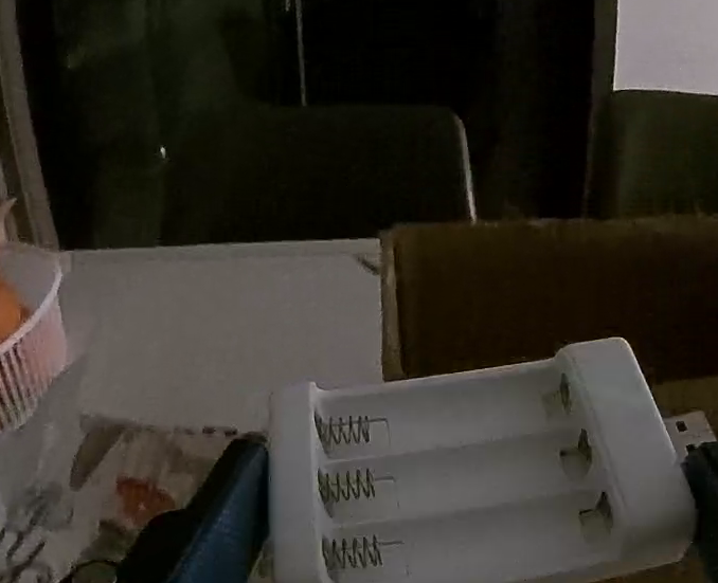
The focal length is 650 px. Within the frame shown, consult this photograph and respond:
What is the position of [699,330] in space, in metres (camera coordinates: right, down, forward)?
(0.195, 0.024, 0.339)

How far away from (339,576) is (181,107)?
1613 millimetres

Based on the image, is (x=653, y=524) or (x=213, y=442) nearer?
(x=653, y=524)

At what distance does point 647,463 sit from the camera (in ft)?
0.321

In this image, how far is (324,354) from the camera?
498 millimetres

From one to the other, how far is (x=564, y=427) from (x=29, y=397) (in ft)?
1.450

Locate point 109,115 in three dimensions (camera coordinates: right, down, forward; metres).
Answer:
(-0.671, -0.450, 1.590)

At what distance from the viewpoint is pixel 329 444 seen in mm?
121

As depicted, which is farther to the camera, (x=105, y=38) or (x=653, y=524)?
(x=105, y=38)

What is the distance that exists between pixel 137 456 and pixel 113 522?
0.138 ft

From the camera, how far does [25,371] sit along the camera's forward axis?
43.7 cm

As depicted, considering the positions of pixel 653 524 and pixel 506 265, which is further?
pixel 506 265

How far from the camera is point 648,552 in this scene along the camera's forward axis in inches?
3.65

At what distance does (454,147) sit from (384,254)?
432 millimetres

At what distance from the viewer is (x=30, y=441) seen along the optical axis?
275 mm

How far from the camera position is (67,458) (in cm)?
30.8

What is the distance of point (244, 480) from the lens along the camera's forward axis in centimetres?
10.4

